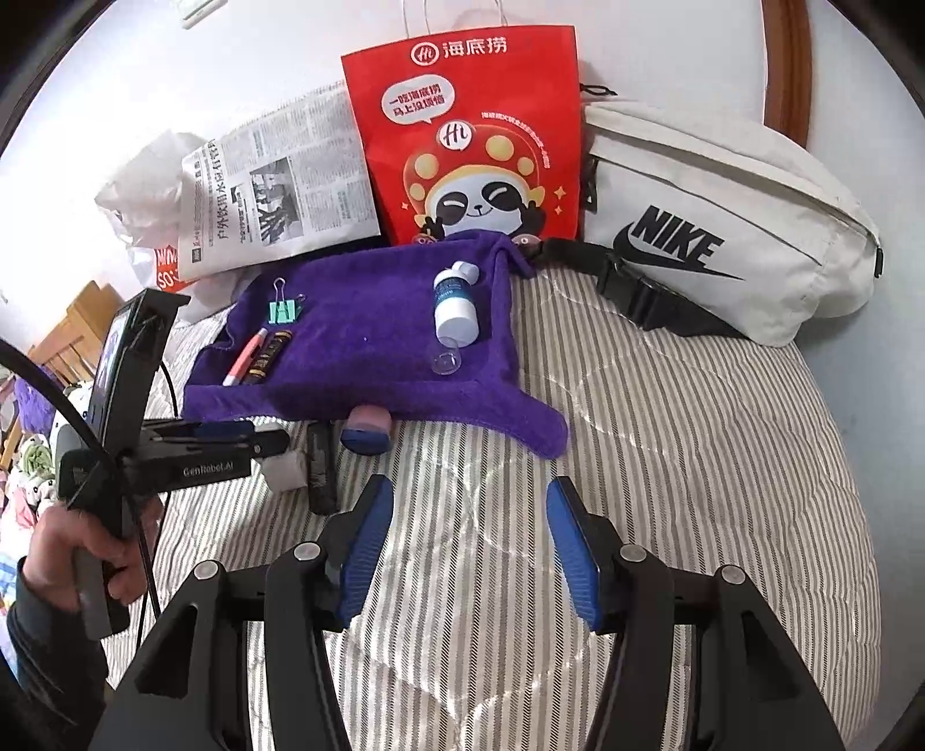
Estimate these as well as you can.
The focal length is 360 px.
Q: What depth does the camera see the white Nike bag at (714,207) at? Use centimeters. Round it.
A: about 23cm
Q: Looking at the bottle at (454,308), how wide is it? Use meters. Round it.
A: about 0.03m
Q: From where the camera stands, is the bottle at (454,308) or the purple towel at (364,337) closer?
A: the bottle
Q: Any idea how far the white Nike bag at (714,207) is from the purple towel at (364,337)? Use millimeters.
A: about 354mm
